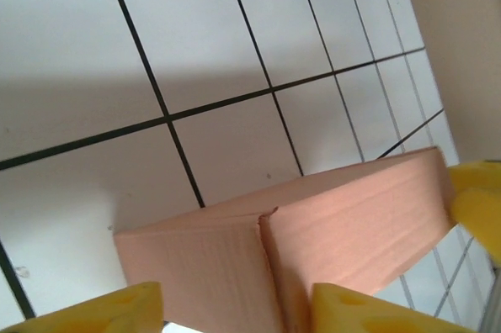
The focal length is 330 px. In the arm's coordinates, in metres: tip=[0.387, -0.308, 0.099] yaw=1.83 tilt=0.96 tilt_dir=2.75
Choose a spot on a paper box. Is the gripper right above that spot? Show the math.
Paper box: at (236, 264)
Spot straight below the gripper: (114, 284)
Error right in the picture ≈ 0.004 m
Error up in the picture ≈ 0.009 m
Picture right, in the arm's axes = (cos(yaw), sin(yaw)) = (cos(1.83), sin(1.83)) = (-0.256, 0.967)
Picture up, in the arm's axes = (-sin(yaw), cos(yaw)) = (-0.967, -0.256)
Move = error right · picture right + error up · picture up = 0.004 · (-0.256, 0.967) + 0.009 · (-0.967, -0.256) = (-0.010, 0.002) m
New position = tip + move = (0.387, -0.308) + (-0.010, 0.002) = (0.377, -0.306) m
Distance to move = √((-0.010)² + 0.002²) = 0.010 m
Lined up (within 0.02 m)? 0.010 < 0.02, so yes
